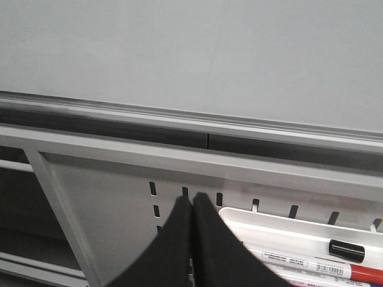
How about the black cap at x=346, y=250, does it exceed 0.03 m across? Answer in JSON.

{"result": false}

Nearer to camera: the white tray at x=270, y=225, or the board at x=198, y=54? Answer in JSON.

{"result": "board"}

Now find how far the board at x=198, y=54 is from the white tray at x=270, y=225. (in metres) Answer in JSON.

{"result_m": 0.218}

